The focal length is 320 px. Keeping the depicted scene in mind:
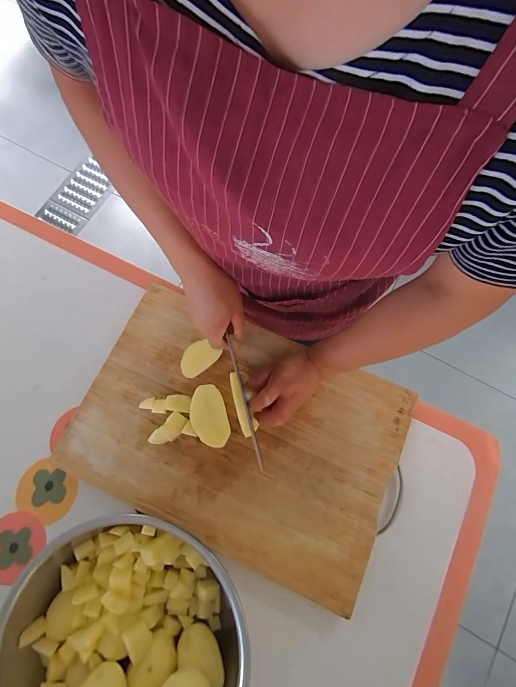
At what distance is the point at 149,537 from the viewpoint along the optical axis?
444 millimetres

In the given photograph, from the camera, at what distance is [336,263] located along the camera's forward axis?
228mm

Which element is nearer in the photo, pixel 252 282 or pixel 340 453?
pixel 252 282

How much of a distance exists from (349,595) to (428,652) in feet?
0.45

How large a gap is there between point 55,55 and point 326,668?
761mm

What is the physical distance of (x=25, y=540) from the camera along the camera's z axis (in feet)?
1.63

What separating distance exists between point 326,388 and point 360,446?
104 mm

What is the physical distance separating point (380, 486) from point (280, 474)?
153 millimetres

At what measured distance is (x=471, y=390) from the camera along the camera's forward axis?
1.41m

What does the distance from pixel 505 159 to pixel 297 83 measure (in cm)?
10.9

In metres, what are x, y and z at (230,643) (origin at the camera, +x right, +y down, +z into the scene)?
(-0.038, 0.404, 0.433)

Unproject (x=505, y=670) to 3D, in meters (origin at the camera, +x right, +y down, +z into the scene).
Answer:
(0.850, 1.125, 1.118)

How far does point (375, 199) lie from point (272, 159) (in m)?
0.07

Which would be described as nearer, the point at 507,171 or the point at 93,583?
the point at 507,171

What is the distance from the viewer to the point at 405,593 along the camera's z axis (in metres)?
0.48

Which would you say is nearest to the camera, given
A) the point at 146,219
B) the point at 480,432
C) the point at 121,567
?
the point at 146,219

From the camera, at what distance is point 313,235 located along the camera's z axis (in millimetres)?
210

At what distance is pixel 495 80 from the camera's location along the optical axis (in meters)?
0.14

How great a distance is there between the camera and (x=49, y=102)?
1.93 metres

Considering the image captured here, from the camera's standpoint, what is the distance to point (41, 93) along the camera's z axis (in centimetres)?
194.9

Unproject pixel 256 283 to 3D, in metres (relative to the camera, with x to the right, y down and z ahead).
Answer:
(-0.001, -0.074, 0.400)

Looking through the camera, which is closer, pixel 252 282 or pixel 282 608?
pixel 252 282

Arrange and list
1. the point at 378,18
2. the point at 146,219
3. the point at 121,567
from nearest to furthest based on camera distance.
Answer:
the point at 378,18 < the point at 146,219 < the point at 121,567
